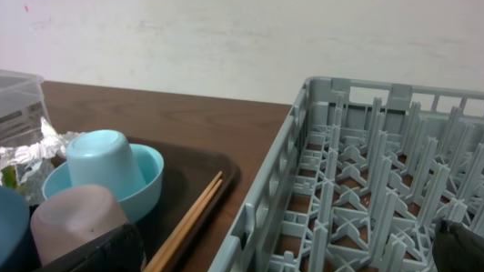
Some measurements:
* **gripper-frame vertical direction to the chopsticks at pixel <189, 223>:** Down.
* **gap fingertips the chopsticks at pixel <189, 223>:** 0.237 m.
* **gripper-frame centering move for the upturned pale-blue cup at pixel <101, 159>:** Left by 0.176 m; down by 0.065 m.
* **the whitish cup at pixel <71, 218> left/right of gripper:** Left.
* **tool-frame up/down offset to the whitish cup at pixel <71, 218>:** Down by 0.069 m.
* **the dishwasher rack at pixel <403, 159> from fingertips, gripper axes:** Right by 0.183 m; down by 0.141 m; forward by 0.323 m.
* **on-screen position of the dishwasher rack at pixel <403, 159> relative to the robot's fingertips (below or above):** Above.
